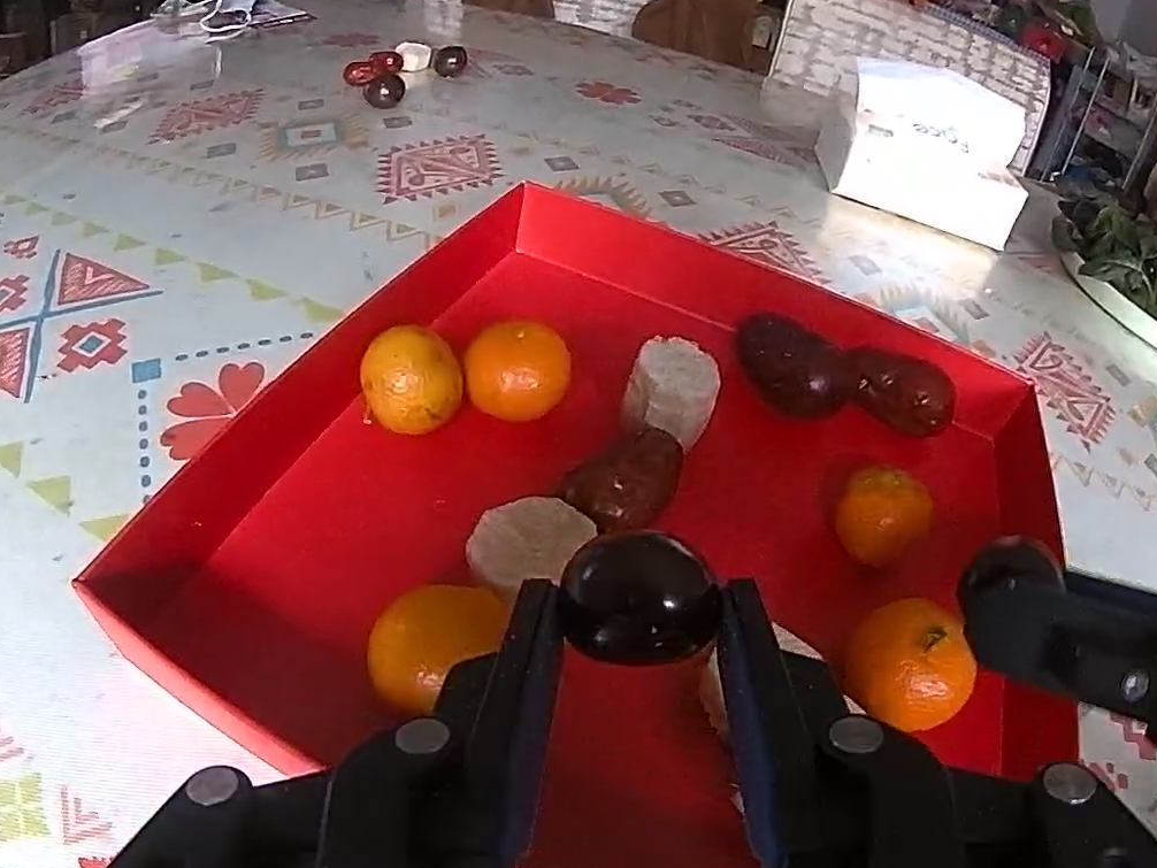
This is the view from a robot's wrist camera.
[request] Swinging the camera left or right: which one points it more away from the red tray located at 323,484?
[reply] right
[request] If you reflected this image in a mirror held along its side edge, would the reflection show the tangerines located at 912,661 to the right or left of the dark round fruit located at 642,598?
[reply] left
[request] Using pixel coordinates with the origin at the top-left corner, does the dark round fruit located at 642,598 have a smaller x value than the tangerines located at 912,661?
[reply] yes
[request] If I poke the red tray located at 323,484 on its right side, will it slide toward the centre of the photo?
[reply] no
